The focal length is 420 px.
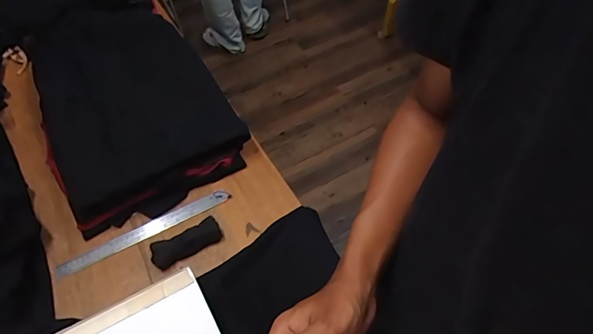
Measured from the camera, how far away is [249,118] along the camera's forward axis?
1922mm

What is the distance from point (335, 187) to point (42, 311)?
1.227 meters

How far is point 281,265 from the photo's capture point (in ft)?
2.343

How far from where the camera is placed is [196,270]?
0.737m

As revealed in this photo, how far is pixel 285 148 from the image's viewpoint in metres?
1.858

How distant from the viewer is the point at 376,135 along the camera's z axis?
1.880m

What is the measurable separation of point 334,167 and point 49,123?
1.147 metres

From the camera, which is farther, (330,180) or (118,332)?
(330,180)

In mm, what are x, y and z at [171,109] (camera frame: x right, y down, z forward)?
(-290, -134, 959)

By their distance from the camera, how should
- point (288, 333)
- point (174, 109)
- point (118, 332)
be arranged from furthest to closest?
point (174, 109) > point (118, 332) > point (288, 333)

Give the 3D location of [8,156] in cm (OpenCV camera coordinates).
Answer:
(-59.7, -2.3, 86.2)

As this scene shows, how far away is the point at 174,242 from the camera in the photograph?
2.441 ft

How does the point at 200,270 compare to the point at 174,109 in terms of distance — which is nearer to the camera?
the point at 200,270

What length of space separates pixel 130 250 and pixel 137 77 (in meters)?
0.440

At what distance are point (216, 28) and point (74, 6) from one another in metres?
1.083

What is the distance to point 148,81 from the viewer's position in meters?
0.995

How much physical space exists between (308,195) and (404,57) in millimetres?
995

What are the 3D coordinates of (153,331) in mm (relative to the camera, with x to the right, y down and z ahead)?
(-181, 207, 524)

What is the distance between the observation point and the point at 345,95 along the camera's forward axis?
2061mm

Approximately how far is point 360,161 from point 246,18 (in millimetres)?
1031

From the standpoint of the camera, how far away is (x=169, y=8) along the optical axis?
2.236 m

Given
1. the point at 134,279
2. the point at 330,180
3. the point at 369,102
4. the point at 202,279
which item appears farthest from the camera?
the point at 369,102

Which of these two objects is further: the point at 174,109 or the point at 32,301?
the point at 174,109
